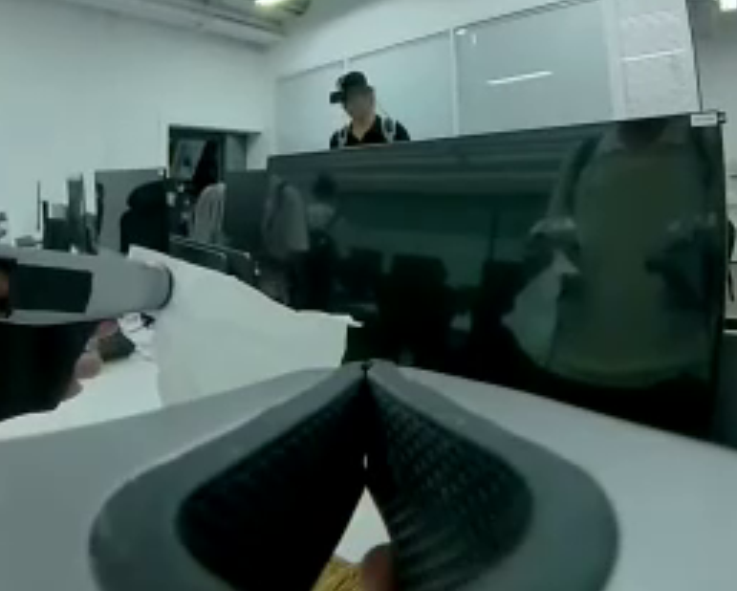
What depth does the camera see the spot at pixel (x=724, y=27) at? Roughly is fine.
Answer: Approximately 6 feet.
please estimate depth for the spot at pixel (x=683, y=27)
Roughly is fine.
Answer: Approximately 6 feet.
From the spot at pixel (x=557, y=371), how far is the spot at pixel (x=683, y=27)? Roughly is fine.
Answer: Approximately 9 feet.
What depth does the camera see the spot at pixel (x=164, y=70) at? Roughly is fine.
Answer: Approximately 12 feet.
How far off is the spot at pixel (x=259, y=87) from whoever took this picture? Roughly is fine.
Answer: Approximately 15 feet.
